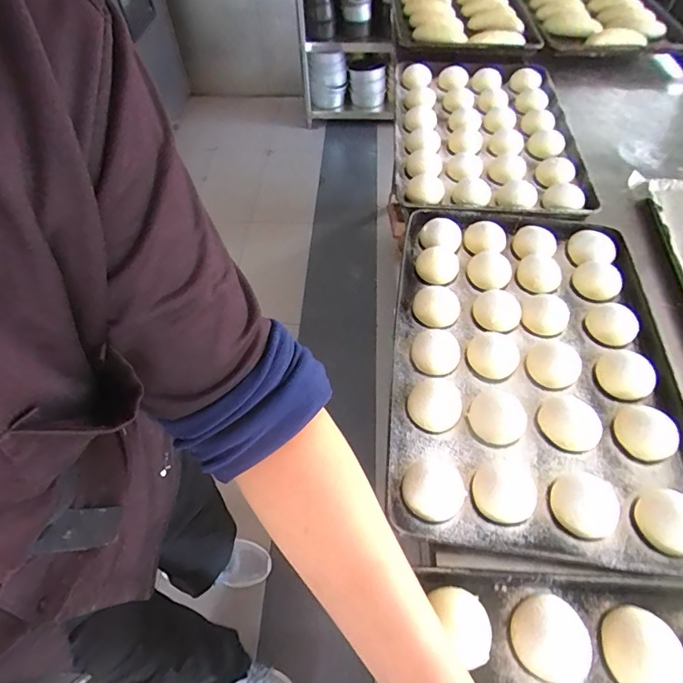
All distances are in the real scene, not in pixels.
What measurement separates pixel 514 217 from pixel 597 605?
0.64m

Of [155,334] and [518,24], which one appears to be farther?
[518,24]

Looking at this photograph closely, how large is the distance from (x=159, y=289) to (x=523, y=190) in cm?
85.0

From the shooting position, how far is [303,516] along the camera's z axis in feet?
1.00

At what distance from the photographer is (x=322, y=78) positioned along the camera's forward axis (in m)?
2.29

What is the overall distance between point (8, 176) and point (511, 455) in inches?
23.25

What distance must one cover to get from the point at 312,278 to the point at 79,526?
1859 mm

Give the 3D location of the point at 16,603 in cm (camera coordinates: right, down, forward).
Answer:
(-23.4, 18.8, 31.2)

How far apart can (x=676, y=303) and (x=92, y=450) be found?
85.3 cm

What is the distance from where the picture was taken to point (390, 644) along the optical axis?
28.3 centimetres

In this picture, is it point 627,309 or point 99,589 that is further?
point 627,309

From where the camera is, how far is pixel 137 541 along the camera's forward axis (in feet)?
1.65

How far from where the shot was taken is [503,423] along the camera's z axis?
0.59 metres

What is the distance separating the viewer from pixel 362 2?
2.00 m

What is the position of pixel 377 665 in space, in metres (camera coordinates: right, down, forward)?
(0.025, 0.219, 0.293)

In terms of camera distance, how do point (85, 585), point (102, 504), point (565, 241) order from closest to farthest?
point (102, 504) → point (85, 585) → point (565, 241)

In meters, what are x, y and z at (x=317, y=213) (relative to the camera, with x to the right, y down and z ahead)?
(-0.119, -0.645, 2.185)

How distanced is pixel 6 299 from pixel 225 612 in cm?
119.3

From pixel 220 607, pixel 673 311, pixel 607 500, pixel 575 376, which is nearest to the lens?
pixel 607 500

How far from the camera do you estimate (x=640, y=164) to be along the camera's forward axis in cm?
100.9

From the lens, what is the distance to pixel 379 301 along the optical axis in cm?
178.5

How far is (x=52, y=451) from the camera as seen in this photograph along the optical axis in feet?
0.78

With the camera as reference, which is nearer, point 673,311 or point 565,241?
point 673,311
